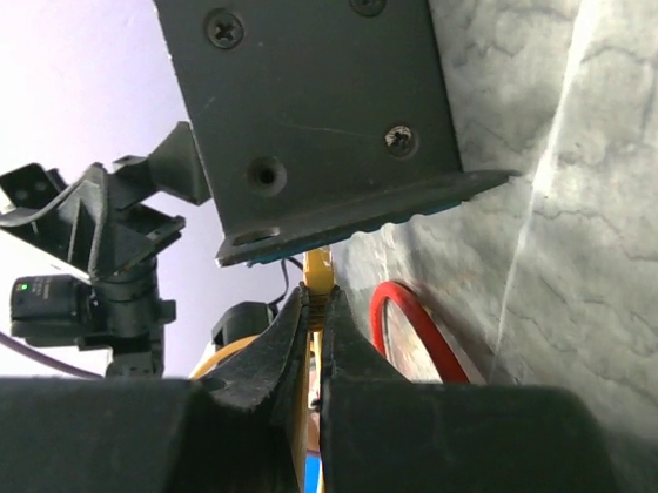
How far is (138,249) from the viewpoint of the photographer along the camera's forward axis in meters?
0.368

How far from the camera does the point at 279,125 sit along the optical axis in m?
0.077

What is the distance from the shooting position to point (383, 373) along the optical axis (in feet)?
0.270

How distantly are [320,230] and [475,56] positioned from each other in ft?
0.114

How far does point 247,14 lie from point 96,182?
265mm

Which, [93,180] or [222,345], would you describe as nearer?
[93,180]

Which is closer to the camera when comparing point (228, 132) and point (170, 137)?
point (228, 132)

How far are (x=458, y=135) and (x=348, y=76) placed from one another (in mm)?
22

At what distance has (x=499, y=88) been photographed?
0.063 meters

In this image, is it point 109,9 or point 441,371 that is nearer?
point 441,371

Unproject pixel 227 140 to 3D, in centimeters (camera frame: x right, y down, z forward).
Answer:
(-1.7, -1.8, 7.6)

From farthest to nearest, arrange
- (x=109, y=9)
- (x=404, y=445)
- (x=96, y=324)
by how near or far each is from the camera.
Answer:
(x=109, y=9)
(x=96, y=324)
(x=404, y=445)

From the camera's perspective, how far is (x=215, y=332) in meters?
0.560

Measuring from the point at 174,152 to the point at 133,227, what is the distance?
0.075 m

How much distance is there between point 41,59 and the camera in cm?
65.8

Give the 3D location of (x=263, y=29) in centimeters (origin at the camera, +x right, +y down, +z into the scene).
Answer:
(-1.0, -3.5, 7.4)

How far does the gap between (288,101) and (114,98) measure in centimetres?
72.3

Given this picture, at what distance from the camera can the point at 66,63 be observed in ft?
2.183

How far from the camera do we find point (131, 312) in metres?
0.433

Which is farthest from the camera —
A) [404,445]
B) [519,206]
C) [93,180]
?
[93,180]

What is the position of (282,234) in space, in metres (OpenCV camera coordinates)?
(-0.007, -0.002, 0.075)

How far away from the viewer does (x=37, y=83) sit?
67.0 cm
